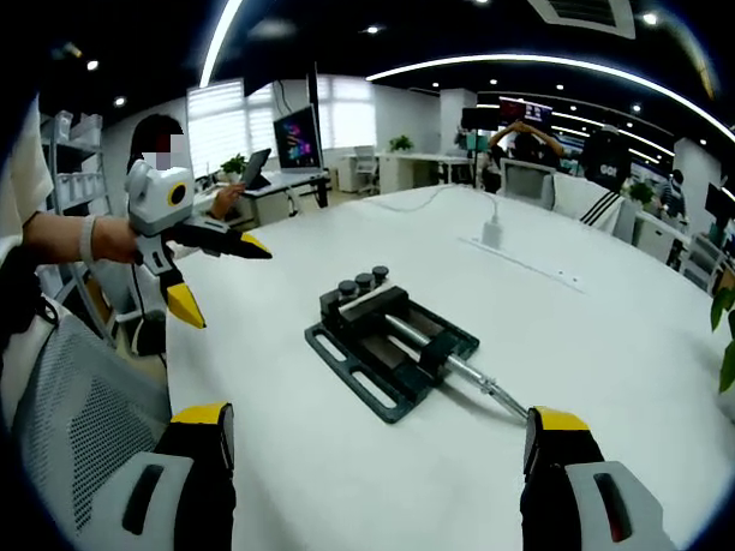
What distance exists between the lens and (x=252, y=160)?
831 millimetres

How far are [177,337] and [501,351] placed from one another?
42.6 cm

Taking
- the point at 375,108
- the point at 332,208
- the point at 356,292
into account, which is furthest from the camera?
the point at 375,108

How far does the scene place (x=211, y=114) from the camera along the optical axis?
314.2 cm

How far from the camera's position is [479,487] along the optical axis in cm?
12.3

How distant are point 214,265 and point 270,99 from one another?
476.1 centimetres

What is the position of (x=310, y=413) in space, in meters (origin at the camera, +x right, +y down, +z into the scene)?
(-0.051, 0.121, 0.196)

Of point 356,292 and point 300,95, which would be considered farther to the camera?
point 300,95

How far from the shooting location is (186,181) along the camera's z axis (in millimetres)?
211

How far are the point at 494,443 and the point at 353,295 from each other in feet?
0.652

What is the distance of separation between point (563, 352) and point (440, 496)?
0.218 m

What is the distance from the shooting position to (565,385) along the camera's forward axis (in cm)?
18.6

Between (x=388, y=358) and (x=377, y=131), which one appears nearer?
(x=388, y=358)

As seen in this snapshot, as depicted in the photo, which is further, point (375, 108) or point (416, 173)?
point (375, 108)

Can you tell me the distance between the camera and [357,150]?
14.131 ft

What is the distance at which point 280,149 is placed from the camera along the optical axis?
96.0 centimetres

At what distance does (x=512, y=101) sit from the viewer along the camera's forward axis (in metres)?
2.033

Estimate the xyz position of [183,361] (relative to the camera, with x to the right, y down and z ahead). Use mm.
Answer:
(-235, 105, 246)

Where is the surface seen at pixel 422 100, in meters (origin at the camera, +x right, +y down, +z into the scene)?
(1.311, -4.390, 5.140)

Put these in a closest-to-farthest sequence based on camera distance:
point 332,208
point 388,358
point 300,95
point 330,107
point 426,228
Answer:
point 388,358 < point 426,228 < point 332,208 < point 300,95 < point 330,107

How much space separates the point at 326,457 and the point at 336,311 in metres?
0.150

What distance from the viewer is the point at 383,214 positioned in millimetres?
711

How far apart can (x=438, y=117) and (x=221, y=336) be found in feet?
23.030
